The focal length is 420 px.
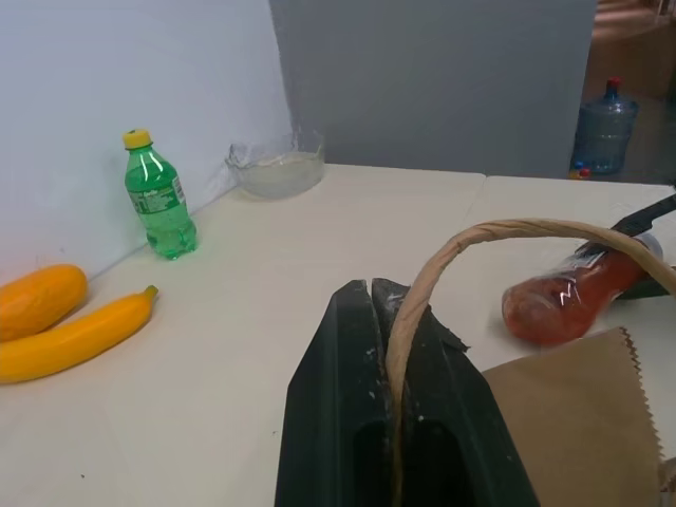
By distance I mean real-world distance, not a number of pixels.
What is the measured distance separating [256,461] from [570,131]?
0.68m

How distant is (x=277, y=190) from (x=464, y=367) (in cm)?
61.4

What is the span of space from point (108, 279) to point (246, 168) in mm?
243

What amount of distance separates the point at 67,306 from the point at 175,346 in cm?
15.1

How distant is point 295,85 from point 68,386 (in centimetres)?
64.0

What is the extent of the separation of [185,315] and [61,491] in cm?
18.7

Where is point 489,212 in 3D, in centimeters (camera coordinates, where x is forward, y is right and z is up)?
(53.3, 19.3, 5.5)

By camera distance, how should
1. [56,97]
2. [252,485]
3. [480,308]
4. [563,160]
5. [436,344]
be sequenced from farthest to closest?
[563,160], [56,97], [480,308], [252,485], [436,344]

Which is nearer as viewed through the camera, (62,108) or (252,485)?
(252,485)

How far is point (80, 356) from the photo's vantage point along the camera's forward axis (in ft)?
1.28

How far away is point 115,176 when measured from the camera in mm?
539

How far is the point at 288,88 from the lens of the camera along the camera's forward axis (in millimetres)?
810

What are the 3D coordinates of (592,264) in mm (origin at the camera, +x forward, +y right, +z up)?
(312, 191, -6)

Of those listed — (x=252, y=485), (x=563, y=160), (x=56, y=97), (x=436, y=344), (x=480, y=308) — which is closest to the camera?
(x=436, y=344)

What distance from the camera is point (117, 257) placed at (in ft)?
1.83

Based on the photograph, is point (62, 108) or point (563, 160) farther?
point (563, 160)

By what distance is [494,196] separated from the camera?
57.0 centimetres

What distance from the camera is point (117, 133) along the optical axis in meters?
0.53

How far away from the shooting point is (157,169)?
49.2 cm

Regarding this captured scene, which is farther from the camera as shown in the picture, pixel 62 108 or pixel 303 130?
pixel 303 130

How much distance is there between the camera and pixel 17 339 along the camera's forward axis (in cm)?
38.9

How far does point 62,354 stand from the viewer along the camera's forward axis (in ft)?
1.26

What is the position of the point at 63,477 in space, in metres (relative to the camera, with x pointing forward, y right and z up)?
(0.294, -0.195, -0.158)
